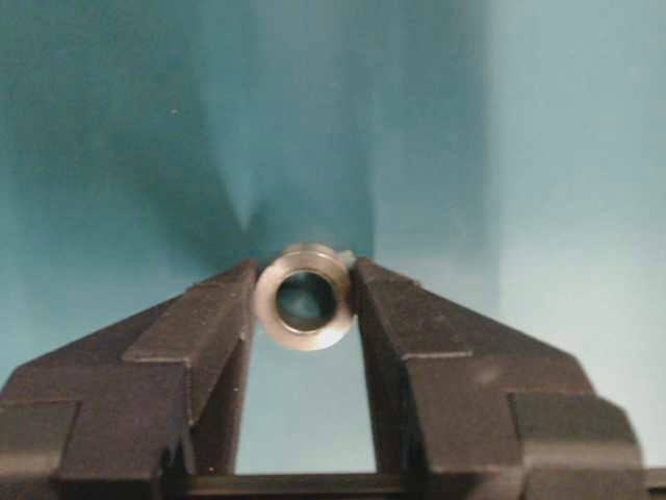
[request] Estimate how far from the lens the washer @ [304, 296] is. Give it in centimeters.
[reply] I'd estimate 16.7 centimetres.
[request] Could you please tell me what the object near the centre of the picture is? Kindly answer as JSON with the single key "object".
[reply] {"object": "small metal ring"}
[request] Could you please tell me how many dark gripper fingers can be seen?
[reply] Two gripper fingers
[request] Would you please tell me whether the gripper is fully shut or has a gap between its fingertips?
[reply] The gripper has a gap between its fingertips.
